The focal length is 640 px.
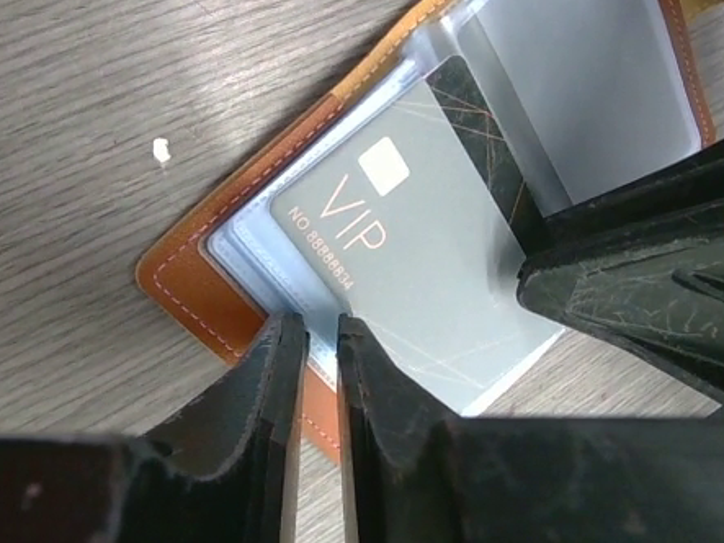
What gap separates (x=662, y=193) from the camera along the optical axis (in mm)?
155

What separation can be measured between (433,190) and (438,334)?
3.9 cm

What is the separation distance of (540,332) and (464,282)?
1.35 inches

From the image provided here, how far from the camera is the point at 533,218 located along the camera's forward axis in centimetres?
17.1

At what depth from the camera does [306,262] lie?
0.145 meters

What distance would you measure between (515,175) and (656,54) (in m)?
0.057

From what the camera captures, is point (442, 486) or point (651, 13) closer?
point (442, 486)

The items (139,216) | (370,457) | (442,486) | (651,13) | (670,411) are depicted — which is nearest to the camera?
(442,486)

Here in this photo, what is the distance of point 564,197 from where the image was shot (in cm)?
17.7

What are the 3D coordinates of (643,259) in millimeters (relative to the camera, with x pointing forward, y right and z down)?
(140, 60, -3)

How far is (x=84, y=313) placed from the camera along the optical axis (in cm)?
12.9

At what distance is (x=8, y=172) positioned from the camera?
4.48 inches

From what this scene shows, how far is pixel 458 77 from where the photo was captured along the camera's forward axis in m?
0.146

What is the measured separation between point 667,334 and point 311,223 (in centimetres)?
8.6

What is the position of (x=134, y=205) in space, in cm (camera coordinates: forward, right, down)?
(12.8, -4.6, -1.3)

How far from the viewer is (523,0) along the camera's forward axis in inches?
5.95

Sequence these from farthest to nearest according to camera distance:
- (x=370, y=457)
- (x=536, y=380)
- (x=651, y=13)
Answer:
(x=536, y=380), (x=651, y=13), (x=370, y=457)

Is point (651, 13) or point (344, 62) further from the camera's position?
point (651, 13)

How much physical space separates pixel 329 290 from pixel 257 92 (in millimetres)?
47

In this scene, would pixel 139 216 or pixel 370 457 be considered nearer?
pixel 370 457

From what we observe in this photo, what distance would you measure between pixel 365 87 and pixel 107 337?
0.077 m

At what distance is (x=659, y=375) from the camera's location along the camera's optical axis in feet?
0.815

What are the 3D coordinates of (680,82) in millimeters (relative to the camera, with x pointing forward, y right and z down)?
(188, 92, -55)
